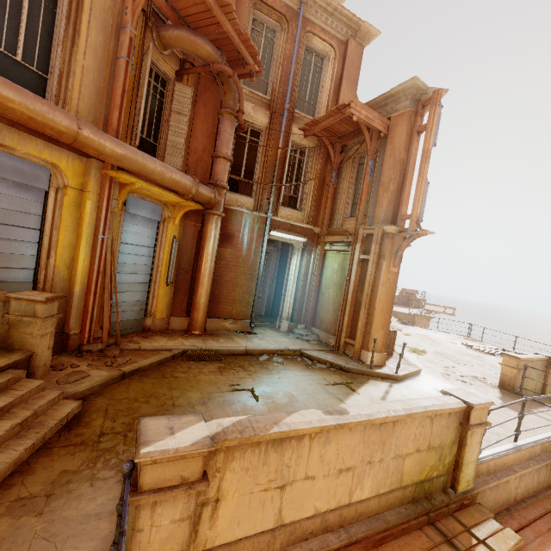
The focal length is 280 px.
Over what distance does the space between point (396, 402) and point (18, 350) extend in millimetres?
6213

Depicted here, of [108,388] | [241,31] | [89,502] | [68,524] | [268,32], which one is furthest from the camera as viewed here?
[268,32]

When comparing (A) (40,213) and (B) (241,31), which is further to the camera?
(B) (241,31)

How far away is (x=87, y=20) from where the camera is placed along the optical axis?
5.80m

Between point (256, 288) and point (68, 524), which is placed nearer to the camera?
point (68, 524)

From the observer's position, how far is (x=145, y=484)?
2.28 meters

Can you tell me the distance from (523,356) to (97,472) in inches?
465

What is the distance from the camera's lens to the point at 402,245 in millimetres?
8680

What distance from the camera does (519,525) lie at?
489 centimetres

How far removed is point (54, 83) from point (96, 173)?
1.83 m

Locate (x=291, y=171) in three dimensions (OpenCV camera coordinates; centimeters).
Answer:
(91, -595, 1581)

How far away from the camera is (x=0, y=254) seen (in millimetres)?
5273

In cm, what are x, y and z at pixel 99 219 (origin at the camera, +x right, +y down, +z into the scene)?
(-401, -128, 627)

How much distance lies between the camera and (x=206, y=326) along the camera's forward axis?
995 centimetres

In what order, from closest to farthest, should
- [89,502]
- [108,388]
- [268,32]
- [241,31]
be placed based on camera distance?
1. [89,502]
2. [108,388]
3. [241,31]
4. [268,32]

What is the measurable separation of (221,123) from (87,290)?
6.34 meters

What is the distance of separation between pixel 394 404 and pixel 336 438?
119 cm

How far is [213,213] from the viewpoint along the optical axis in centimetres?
881

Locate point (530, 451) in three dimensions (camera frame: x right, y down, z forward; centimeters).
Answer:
(530, 366, 572)

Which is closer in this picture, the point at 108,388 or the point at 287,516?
the point at 287,516

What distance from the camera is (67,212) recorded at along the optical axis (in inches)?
235

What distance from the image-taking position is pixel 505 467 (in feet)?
17.4

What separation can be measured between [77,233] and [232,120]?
18.8 feet
